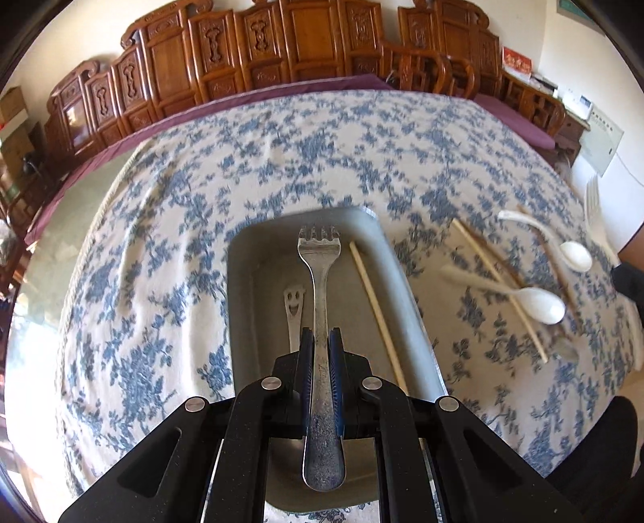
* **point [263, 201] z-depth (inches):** 11.2
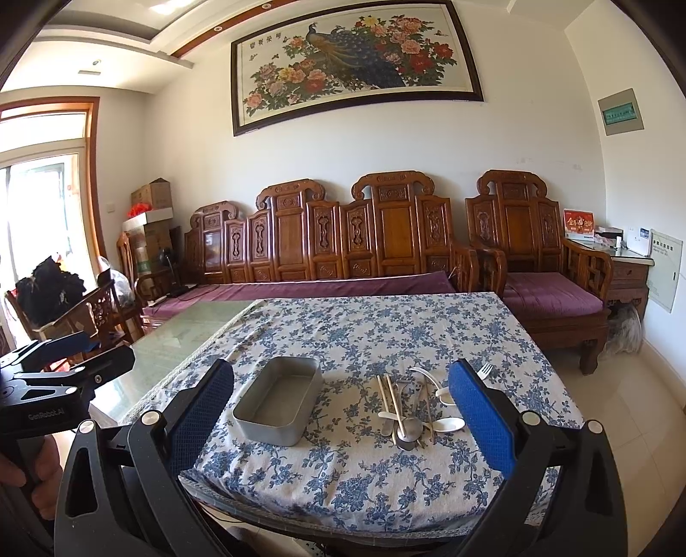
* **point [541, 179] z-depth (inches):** 49.2
